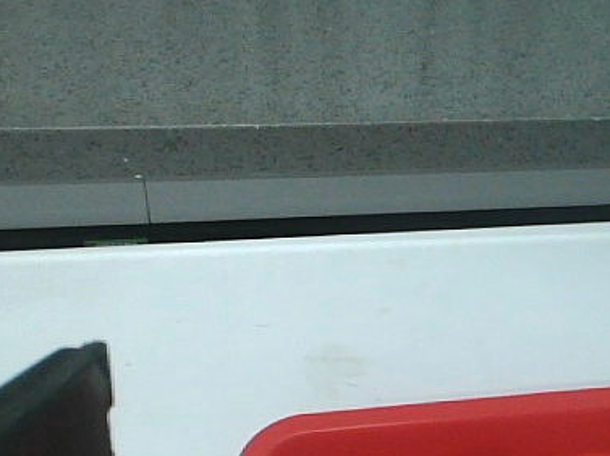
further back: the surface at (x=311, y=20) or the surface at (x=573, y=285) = surface at (x=311, y=20)
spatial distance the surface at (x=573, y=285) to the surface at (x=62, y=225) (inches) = 14
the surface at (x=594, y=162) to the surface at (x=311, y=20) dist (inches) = 11
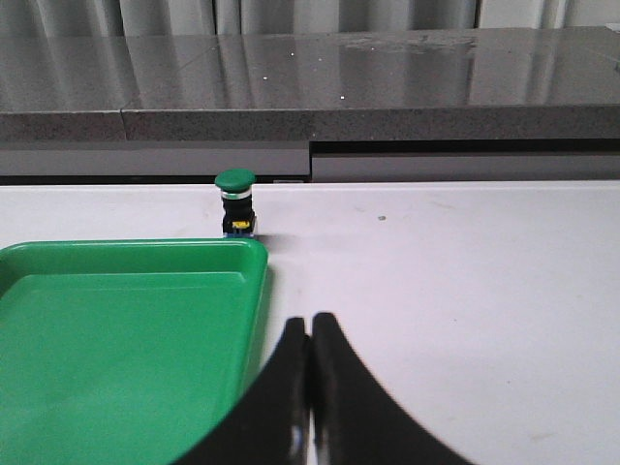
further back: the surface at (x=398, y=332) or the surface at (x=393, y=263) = surface at (x=393, y=263)
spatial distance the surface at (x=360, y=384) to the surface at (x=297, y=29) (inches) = 46
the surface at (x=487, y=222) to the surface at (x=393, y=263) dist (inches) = 5
